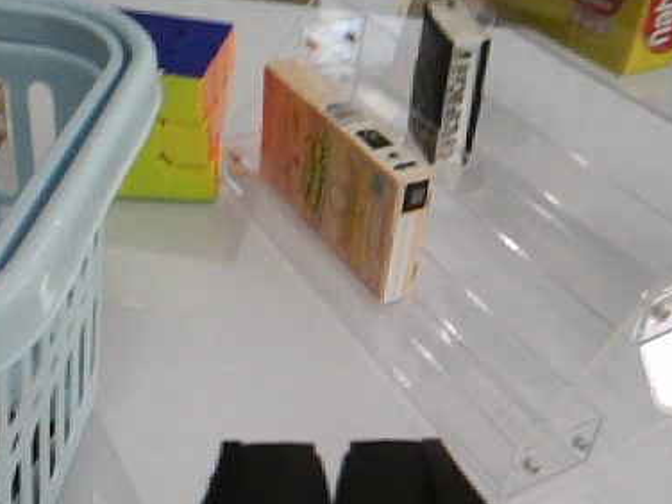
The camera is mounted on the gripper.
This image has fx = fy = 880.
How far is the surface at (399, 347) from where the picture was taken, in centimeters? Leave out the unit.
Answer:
48.6
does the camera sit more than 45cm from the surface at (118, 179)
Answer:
no
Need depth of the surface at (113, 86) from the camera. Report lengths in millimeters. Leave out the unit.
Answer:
310
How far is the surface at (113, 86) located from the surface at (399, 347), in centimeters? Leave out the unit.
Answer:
23.6
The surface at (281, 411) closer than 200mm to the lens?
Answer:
no
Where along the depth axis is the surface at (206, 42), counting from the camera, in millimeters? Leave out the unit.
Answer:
566
